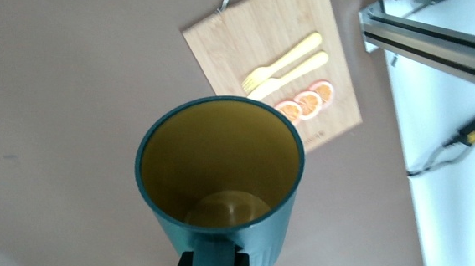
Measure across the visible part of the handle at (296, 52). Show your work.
Physical size: about 9.7 cm
Edge pixels: (274, 69), (320, 35)
Size in pixels = sqrt((320 - 274)^2 + (69 - 35)^2) = 57 px
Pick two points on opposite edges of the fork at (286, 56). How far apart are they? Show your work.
Physical size: about 15.9 cm
Edge pixels: (243, 87), (320, 34)
Size in pixels = sqrt((320 - 243)^2 + (87 - 34)^2) = 93 px
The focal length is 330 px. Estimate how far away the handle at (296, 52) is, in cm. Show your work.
Distance = focal length * physical size / size in pixels = 330 * 9.7 / 57 = 56.2 cm
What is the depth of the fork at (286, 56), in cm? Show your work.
Distance = focal length * physical size / size in pixels = 330 * 15.9 / 93 = 56.4 cm
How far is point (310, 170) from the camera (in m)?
0.74
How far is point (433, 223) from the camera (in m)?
0.99
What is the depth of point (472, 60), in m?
0.39
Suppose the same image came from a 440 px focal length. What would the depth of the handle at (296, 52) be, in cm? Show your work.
Distance = focal length * physical size / size in pixels = 440 * 9.7 / 57 = 74.9 cm
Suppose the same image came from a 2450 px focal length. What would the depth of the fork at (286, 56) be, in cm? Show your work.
Distance = focal length * physical size / size in pixels = 2450 * 15.9 / 93 = 418.9 cm
